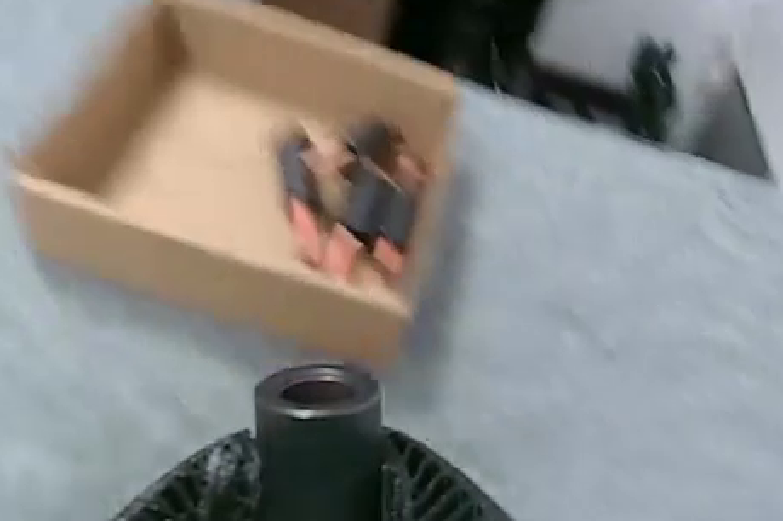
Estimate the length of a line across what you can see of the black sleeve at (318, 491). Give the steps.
True span ~ 1.7 cm
Opposite edges: (260, 489), (381, 495)
Apparent span = sqrt((381 - 260)**2 + (495 - 489)**2) = 121 px
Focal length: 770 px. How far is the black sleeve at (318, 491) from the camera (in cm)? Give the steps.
Depth = focal length * true span / apparent span = 770 * 1.7 / 121 = 10.8 cm
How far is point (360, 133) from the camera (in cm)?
37.0
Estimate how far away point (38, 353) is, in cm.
29.0
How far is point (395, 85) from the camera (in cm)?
37.8
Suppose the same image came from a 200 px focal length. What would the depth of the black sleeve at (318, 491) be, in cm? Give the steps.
Depth = focal length * true span / apparent span = 200 * 1.7 / 121 = 2.8 cm
